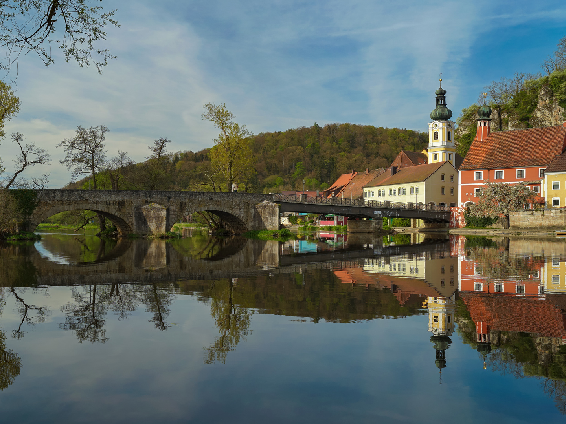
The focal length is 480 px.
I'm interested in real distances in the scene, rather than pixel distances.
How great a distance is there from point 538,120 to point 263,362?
3297 inches

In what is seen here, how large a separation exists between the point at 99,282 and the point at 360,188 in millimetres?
67441

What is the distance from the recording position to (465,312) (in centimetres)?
862

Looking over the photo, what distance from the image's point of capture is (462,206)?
191 ft

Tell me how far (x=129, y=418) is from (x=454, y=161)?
258 feet

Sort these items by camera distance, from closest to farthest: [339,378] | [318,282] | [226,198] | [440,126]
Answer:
[339,378] < [318,282] < [226,198] < [440,126]

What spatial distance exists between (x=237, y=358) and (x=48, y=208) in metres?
35.9

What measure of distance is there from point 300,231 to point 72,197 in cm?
3055

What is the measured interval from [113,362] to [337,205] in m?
45.3

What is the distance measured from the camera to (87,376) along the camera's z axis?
5.27 m

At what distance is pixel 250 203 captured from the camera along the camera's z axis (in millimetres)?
45846

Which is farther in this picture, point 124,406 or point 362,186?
point 362,186

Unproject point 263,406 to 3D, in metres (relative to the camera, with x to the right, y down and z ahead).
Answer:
(-0.19, 1.85, 4.53)

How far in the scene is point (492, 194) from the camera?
5155 centimetres

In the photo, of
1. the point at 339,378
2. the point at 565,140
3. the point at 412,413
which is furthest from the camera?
the point at 565,140

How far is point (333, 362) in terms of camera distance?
19.1 ft

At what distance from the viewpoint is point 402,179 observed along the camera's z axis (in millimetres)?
65699

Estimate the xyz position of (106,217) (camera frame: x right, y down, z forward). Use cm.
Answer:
(-1640, 49, 4389)

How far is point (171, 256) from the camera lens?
21858 millimetres

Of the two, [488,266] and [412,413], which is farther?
[488,266]

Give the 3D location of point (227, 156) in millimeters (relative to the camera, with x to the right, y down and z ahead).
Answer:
(-5360, -5345, 45641)

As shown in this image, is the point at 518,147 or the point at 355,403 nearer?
the point at 355,403

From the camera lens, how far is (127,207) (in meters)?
39.7
